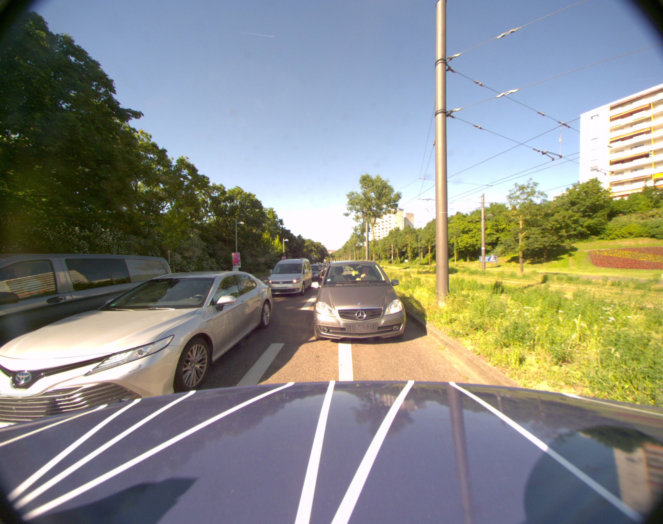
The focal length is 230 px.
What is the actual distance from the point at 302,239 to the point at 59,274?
198 ft

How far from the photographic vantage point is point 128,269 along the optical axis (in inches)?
207

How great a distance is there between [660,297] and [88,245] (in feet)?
93.8

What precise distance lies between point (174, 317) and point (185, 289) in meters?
0.64

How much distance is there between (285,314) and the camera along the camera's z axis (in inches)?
305

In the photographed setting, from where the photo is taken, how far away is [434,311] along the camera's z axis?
19.2 feet

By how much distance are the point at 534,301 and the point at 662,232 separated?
1730 inches

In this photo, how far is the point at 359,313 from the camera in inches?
164

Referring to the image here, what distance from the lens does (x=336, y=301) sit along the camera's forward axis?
4560 millimetres

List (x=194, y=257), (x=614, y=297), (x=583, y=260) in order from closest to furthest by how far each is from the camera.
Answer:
(x=614, y=297)
(x=194, y=257)
(x=583, y=260)

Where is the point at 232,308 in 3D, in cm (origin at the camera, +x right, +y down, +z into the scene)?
(-179, 79, 414)

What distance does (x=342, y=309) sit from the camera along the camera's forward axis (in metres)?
4.26

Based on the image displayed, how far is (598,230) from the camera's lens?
116 feet

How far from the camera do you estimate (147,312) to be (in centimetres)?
424

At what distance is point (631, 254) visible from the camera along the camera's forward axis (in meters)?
29.2

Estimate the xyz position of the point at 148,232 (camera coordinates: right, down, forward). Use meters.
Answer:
(-16.43, -2.85, 20.77)

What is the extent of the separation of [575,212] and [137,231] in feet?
186

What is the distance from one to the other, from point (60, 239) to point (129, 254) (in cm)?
334

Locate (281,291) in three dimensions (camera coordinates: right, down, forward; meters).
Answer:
(-2.30, 1.18, 10.42)

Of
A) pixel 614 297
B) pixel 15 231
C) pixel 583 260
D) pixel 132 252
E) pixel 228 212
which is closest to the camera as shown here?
pixel 614 297

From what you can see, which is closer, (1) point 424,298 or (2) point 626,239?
(1) point 424,298

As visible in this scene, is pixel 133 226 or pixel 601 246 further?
pixel 601 246
